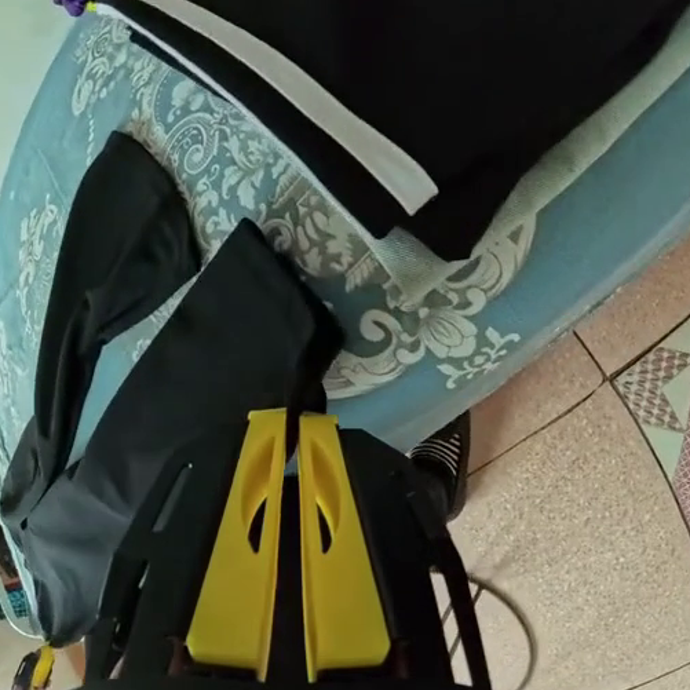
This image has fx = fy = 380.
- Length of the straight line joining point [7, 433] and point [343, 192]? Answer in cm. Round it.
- 97 cm
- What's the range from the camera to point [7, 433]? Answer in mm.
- 656 mm
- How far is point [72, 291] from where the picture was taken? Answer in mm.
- 355 mm
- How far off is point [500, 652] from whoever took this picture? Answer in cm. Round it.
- 59 cm
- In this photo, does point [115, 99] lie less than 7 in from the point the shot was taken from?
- no
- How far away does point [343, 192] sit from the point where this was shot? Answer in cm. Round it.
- 12 cm
